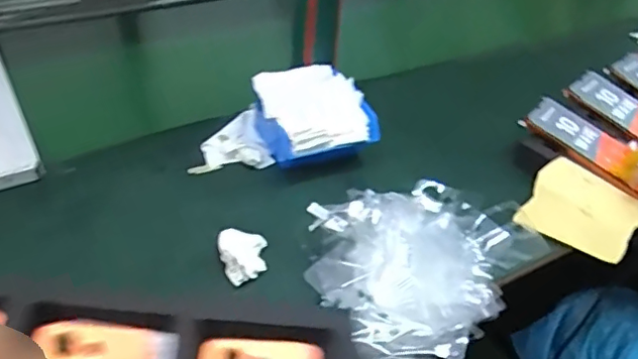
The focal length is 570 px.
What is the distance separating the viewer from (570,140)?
2.423ft

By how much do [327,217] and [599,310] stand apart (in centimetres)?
49.0

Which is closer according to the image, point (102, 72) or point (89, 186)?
point (89, 186)

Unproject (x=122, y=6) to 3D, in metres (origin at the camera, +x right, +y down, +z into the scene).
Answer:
(-0.355, -0.313, 1.036)

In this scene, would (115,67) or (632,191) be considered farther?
(115,67)

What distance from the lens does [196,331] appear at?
16.55 inches

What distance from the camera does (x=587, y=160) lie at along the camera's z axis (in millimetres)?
732

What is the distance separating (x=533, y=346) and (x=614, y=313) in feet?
0.44

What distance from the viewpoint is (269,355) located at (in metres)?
0.41

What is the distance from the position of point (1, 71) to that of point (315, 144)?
0.44m

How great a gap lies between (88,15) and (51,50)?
8.7cm

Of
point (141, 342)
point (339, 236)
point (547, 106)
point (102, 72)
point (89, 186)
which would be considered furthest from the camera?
point (102, 72)

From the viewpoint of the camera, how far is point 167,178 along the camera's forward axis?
656mm

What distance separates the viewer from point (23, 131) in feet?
2.21

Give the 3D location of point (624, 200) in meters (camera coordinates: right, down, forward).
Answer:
(0.345, 0.023, 0.646)

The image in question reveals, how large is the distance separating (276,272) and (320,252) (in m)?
0.05

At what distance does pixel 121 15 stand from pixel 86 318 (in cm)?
75.3

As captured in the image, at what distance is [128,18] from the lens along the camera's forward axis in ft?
3.37

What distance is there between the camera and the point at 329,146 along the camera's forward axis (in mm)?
673

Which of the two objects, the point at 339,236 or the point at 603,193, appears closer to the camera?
the point at 339,236

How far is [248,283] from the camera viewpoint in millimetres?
555

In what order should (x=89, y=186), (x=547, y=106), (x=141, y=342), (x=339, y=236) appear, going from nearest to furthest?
1. (x=141, y=342)
2. (x=339, y=236)
3. (x=89, y=186)
4. (x=547, y=106)

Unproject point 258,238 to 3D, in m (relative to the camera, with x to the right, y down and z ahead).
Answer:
(-0.062, 0.061, 0.589)
